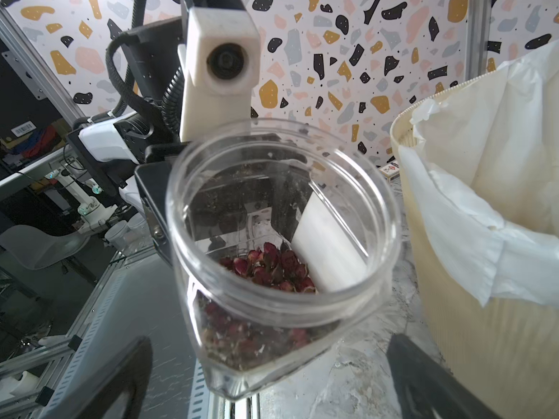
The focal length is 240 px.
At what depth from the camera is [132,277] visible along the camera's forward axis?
0.77 meters

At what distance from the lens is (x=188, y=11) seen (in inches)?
4.36

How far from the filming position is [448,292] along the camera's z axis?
0.24 m

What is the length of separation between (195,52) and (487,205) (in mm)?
173

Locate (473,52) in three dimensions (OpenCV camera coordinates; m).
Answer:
(0.504, -0.383, 0.650)

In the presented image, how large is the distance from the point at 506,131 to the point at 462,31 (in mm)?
536

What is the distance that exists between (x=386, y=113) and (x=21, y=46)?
0.92 m

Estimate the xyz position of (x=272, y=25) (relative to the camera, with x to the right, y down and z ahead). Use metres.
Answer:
(-0.018, -0.420, 0.591)

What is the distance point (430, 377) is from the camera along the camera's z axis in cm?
7.3

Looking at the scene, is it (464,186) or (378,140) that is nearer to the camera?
(464,186)

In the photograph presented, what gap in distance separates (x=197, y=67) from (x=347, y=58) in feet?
2.12

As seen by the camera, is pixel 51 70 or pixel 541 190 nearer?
pixel 541 190

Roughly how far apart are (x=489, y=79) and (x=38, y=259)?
90.62 inches

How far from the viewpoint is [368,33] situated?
62.1cm

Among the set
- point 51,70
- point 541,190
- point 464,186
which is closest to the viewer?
point 464,186

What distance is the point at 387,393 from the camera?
34.0 centimetres

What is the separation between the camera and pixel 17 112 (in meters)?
0.64

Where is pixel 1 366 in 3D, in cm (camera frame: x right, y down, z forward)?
(-77.0, 40.5, 63.5)

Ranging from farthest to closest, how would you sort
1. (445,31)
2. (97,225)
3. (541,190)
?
1. (97,225)
2. (445,31)
3. (541,190)

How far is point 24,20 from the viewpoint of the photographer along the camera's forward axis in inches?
20.04

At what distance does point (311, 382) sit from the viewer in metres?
0.38

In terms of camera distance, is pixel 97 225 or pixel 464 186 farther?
pixel 97 225

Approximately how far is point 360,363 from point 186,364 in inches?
13.07
